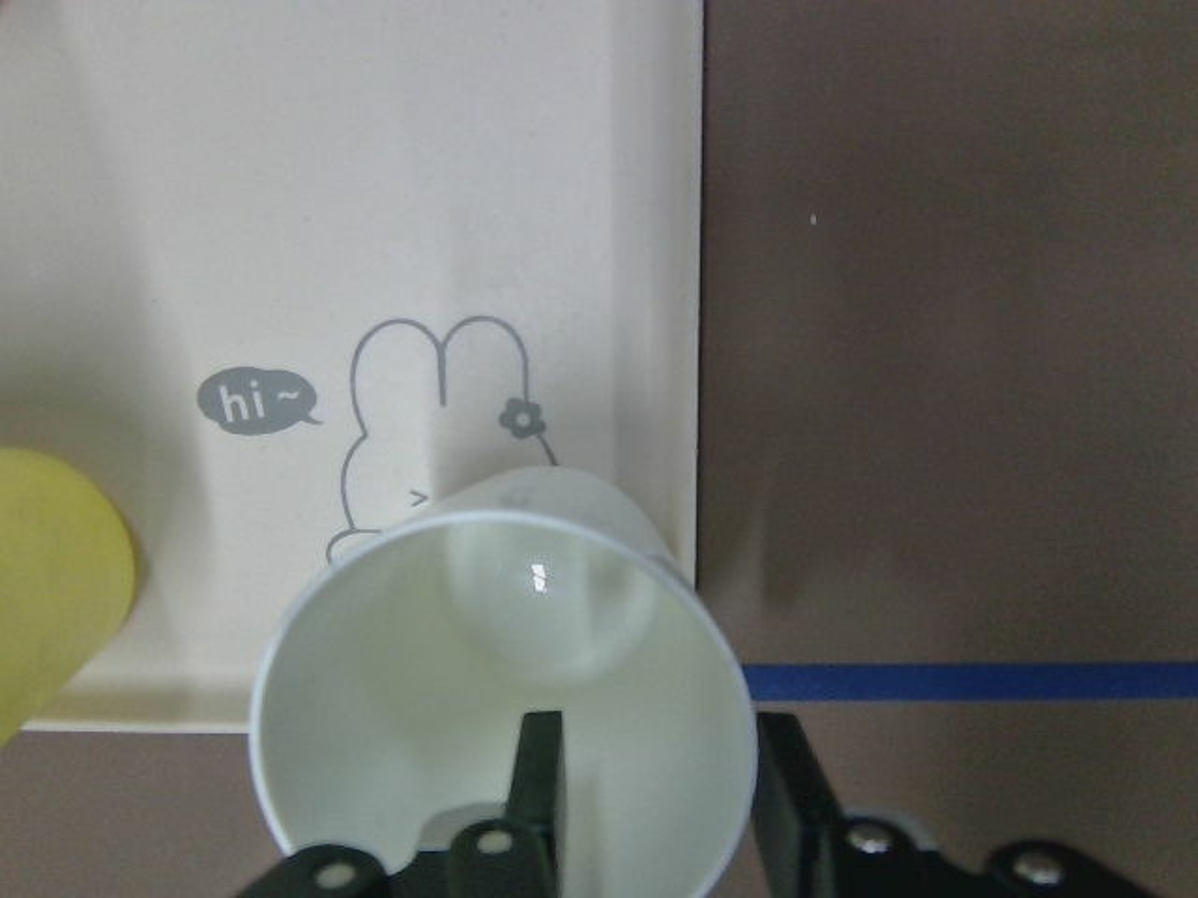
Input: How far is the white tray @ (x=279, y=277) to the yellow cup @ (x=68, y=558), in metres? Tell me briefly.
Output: Going straight from the white tray @ (x=279, y=277) to the yellow cup @ (x=68, y=558) covers 0.075 metres.
